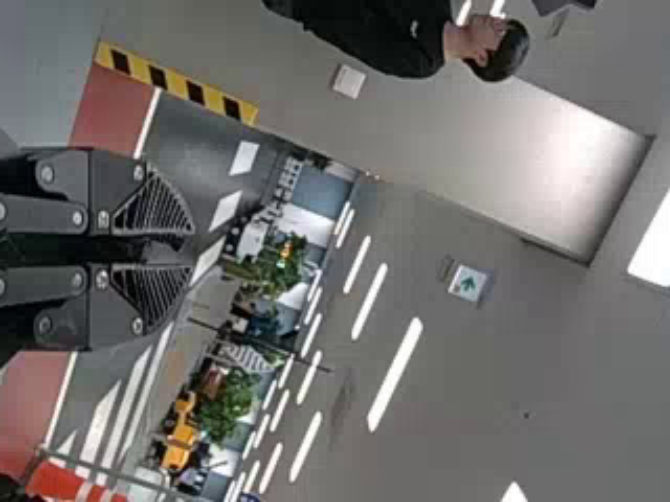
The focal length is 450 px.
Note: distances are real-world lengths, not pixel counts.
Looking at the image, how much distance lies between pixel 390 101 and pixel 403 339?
127.09 inches

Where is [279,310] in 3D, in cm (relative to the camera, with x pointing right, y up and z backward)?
(-127.1, -136.6, -1039.3)

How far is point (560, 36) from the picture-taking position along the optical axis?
3804 mm

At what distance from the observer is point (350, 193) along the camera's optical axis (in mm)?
12278

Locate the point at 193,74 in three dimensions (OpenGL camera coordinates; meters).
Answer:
(-0.665, 0.834, -2.121)

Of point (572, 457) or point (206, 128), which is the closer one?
point (572, 457)

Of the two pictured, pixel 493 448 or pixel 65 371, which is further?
pixel 65 371

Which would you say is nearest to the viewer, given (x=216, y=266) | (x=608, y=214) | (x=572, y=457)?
(x=572, y=457)

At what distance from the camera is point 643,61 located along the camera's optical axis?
260.2 cm

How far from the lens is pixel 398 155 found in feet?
7.300

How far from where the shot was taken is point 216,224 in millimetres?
7236

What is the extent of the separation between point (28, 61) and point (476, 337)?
303.7 centimetres

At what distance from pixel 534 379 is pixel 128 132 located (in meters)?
2.885

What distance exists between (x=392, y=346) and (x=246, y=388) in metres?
5.380

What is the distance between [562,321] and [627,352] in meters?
0.505

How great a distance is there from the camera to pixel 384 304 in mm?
6130

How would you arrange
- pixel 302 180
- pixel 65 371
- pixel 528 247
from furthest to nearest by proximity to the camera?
pixel 302 180, pixel 65 371, pixel 528 247

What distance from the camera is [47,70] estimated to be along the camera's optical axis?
1812 mm

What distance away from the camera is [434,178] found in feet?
7.380

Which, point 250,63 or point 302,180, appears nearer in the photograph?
point 250,63

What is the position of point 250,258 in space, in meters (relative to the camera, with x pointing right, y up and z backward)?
(-1.719, -0.148, -9.201)

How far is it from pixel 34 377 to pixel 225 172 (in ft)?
12.035

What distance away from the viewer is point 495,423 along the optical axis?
269.5 centimetres
